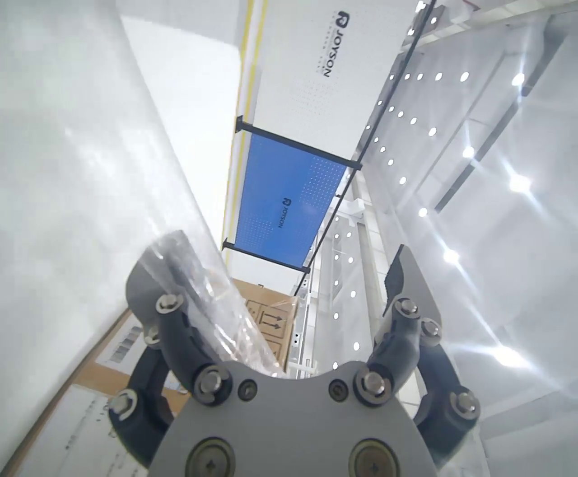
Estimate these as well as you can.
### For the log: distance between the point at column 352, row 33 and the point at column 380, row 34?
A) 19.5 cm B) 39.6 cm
A

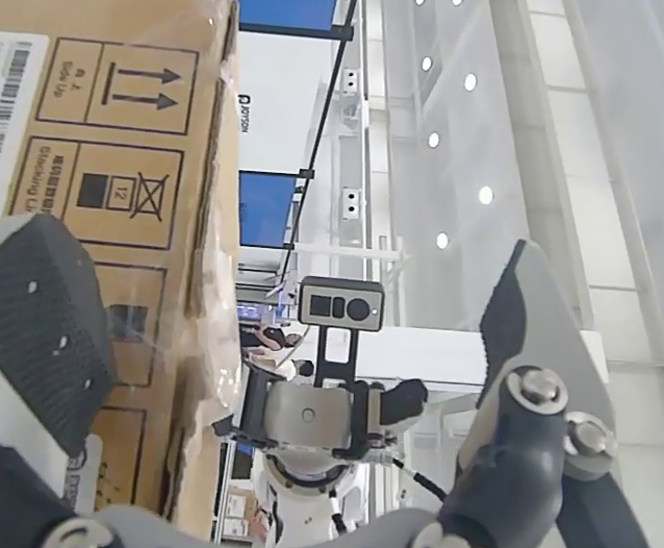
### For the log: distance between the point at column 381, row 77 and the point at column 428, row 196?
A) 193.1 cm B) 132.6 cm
A

